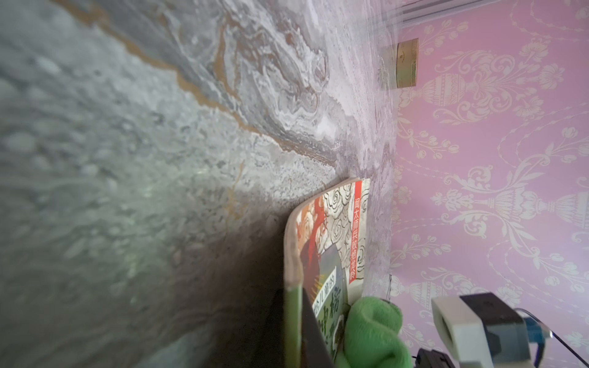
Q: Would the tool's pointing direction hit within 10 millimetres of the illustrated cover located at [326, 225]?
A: No
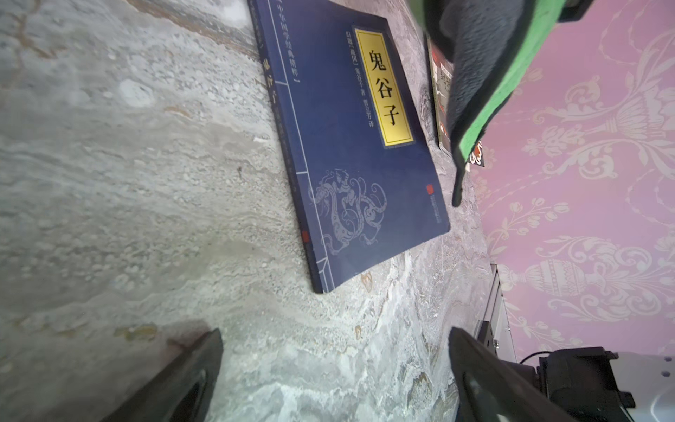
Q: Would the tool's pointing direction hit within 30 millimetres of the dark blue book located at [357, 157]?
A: No
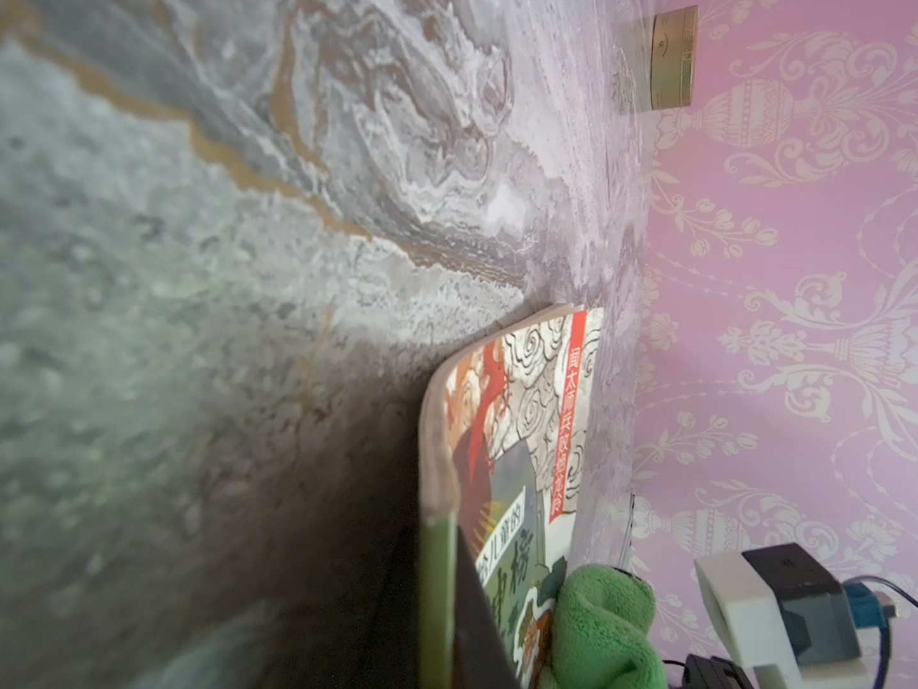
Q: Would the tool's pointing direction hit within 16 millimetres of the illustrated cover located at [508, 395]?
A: No
